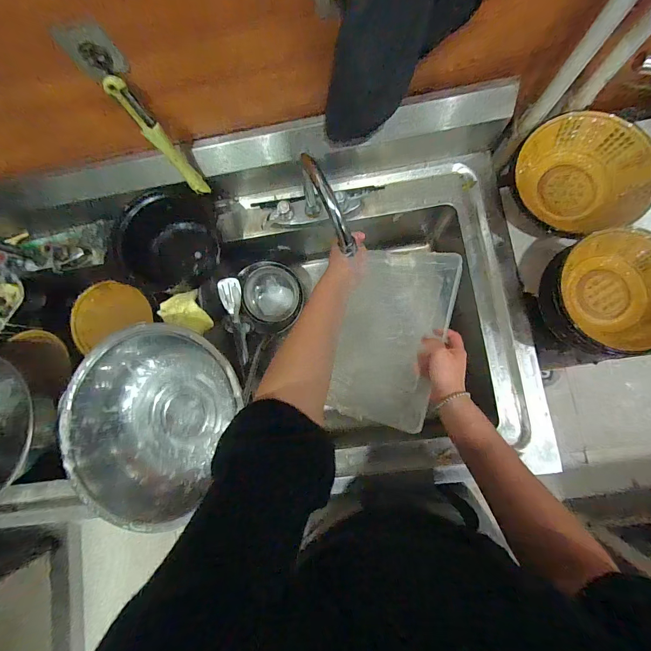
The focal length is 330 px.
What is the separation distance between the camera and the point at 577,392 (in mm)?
1222

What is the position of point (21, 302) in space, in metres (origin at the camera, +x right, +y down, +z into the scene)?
(-0.630, -0.047, 0.679)

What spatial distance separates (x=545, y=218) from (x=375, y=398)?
416mm

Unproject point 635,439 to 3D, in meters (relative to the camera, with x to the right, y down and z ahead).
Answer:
(1.111, 0.410, 1.210)

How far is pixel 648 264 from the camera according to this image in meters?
0.473

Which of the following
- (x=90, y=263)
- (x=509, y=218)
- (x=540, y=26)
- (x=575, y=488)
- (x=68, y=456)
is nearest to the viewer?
(x=540, y=26)

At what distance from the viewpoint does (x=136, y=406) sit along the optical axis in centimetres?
60.2

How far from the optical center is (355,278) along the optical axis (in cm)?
50.1

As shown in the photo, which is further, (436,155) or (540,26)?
(436,155)

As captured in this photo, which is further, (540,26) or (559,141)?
(559,141)

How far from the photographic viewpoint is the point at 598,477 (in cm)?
116.0

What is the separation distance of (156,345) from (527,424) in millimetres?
644

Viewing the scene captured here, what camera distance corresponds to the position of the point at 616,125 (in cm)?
50.5

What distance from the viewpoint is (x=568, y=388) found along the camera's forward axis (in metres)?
1.228

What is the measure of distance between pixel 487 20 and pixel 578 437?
4.359ft

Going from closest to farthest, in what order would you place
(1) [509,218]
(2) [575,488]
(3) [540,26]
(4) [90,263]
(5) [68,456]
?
(3) [540,26]
(5) [68,456]
(1) [509,218]
(4) [90,263]
(2) [575,488]

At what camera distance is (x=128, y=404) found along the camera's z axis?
23.36 inches

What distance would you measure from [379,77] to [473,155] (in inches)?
10.68

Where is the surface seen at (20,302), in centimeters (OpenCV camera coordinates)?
(-63.1, -4.7, 67.8)

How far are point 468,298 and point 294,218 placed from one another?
1.118 feet

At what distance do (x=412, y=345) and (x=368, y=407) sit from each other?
12.6 cm

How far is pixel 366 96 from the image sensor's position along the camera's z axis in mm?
420

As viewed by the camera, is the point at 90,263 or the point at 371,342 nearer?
the point at 371,342
